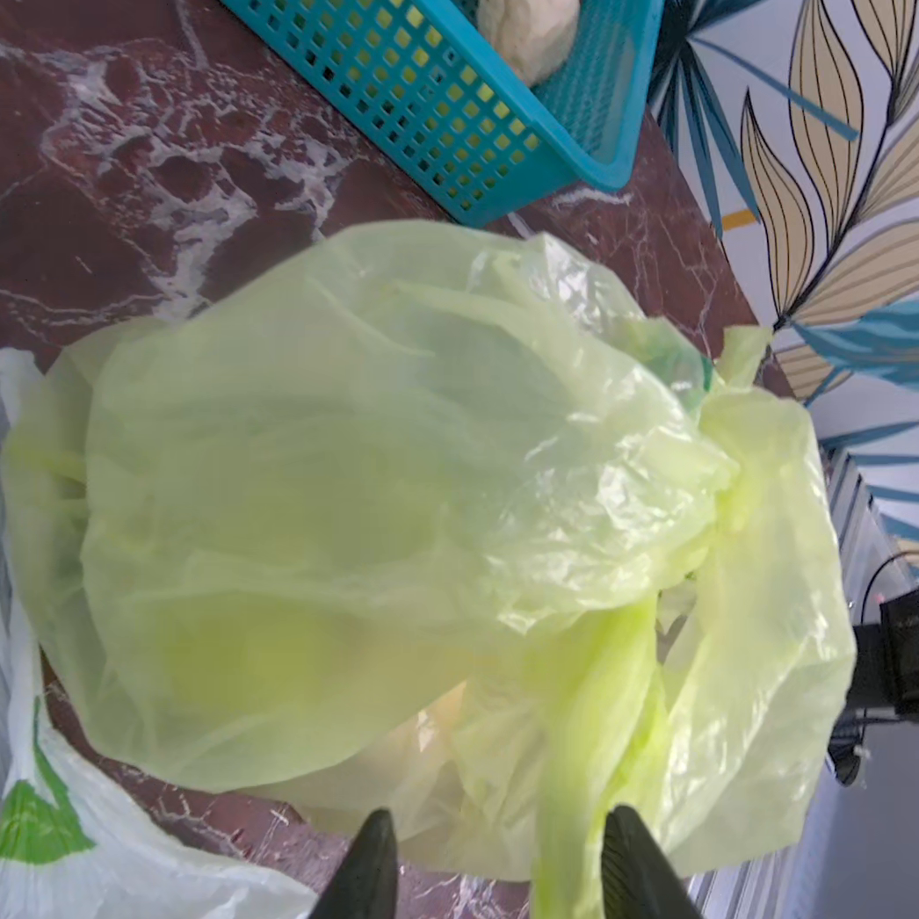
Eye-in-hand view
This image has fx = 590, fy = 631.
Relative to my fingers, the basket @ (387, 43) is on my left.
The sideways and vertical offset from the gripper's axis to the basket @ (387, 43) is 0.054 metres left and 0.143 metres up.
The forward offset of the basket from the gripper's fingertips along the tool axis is 0.286 metres.
